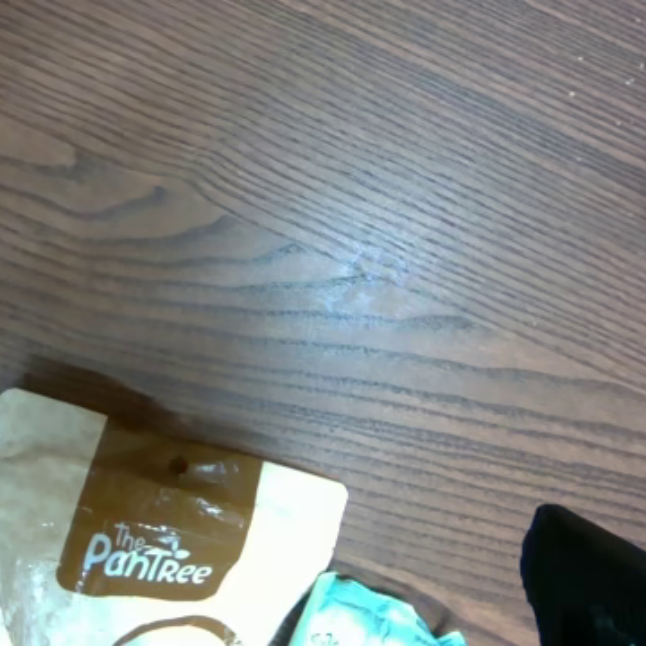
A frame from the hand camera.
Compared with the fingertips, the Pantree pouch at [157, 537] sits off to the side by 0.032 meters left.
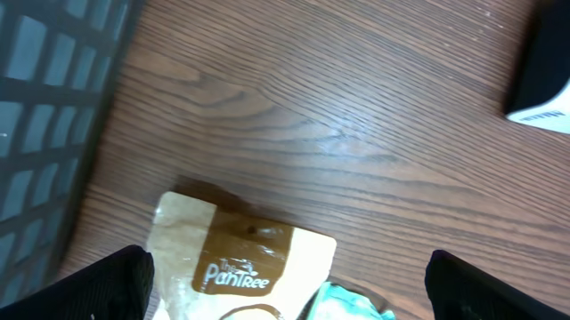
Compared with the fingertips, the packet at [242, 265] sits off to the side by 0.033 meters left.
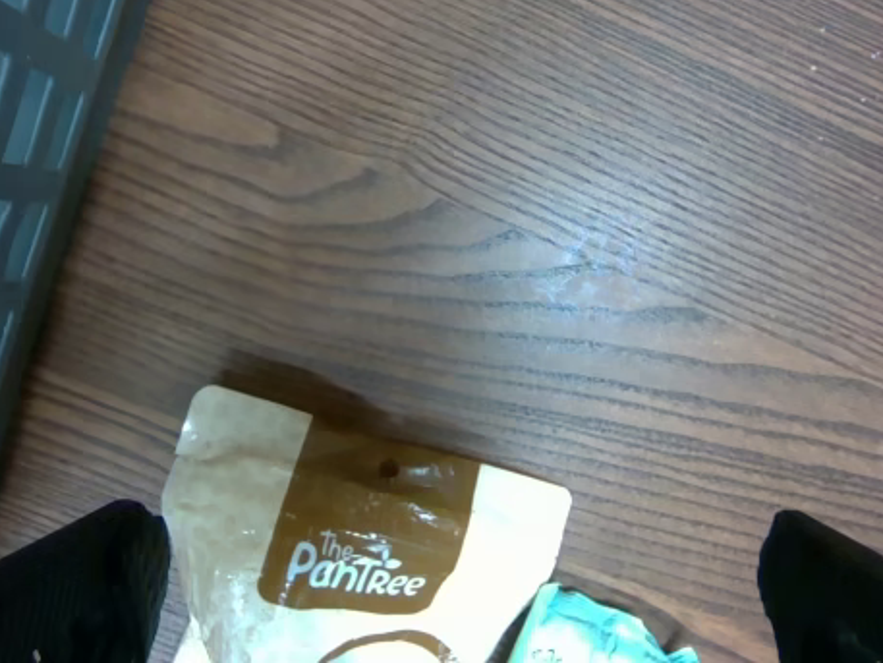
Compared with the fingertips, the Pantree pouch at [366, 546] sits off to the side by 0.032 meters left.
